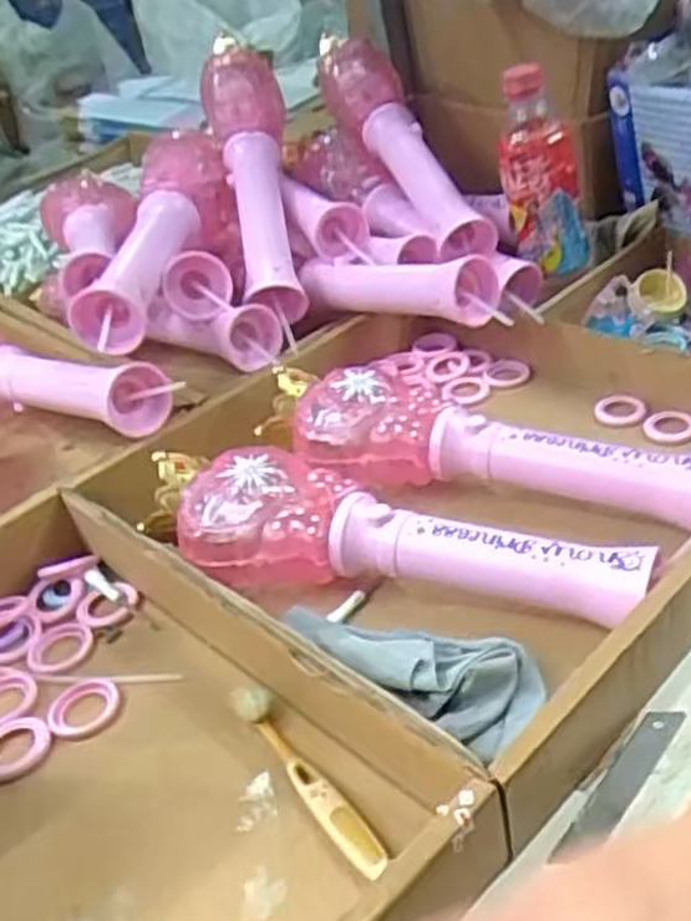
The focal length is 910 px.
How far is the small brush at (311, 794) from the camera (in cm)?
44.0
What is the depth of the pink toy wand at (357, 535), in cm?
53.0
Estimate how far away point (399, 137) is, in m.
0.778
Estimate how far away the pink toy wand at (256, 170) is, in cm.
77.9
